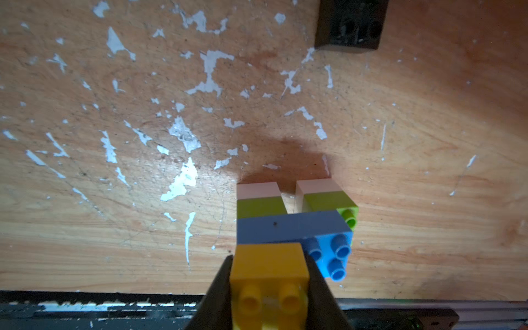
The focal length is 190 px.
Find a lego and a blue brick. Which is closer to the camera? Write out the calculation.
Lego: at (270, 276), depth ≈ 7.0 cm
Blue brick: at (319, 229), depth ≈ 9.6 cm
Depths: 7.0 < 9.6
Closer to the camera: lego
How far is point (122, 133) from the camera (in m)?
0.110
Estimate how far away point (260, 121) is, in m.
0.119
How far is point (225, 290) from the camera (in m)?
0.071
